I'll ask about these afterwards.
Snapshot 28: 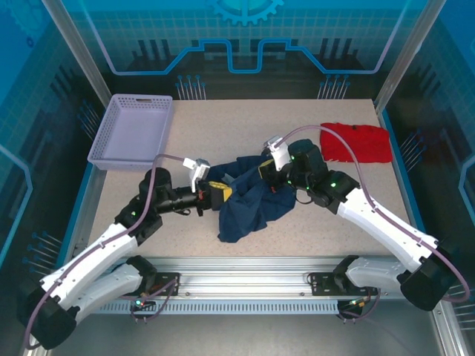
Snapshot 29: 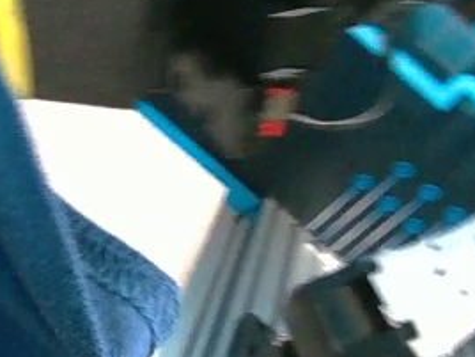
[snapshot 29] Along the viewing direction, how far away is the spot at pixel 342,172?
30.6 in.
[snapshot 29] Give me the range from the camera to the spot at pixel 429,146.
29.5 in.
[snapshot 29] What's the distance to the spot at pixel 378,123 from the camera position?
29.5 in.
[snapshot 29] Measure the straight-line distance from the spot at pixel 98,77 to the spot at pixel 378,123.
23.8 in.
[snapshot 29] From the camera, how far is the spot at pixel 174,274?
23.1 in.
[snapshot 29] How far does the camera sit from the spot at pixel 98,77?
6.8 in.
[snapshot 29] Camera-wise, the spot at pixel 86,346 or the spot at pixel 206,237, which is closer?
The spot at pixel 86,346.
